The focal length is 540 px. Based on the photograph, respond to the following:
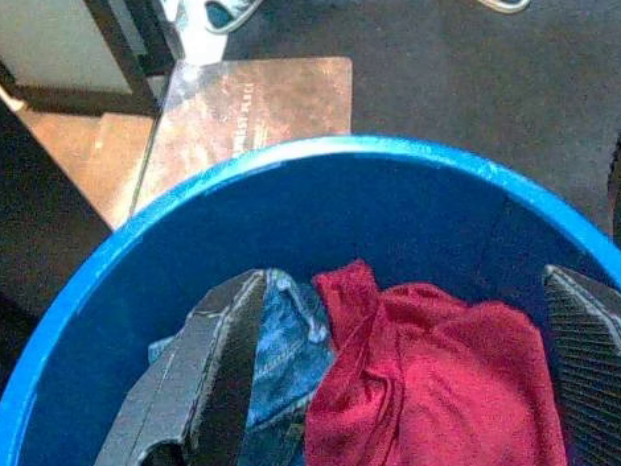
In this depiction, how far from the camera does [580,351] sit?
0.09 meters

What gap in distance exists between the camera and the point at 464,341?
1.162 feet

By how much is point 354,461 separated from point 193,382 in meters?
0.29

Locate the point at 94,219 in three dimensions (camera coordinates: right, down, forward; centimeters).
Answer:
(-14.9, -0.9, 38.6)

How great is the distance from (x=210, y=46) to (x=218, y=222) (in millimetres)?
951

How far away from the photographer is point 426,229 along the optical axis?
0.35 metres

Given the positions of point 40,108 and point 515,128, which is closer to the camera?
point 515,128

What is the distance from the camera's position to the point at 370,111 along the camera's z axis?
1.04 metres

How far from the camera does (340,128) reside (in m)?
1.02

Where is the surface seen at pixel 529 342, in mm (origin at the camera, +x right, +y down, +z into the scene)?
(132, 67, 325)

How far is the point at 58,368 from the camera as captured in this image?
26.2cm

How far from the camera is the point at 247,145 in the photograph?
1.02 meters

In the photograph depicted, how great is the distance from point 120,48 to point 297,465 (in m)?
0.84

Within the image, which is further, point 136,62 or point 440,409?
point 136,62

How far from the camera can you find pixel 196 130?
1.05m

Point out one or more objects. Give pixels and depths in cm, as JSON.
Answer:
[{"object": "red garment", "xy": [439, 433], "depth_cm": 33.4}]

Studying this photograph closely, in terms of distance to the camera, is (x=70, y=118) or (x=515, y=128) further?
(x=70, y=118)

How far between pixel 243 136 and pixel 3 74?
487 millimetres
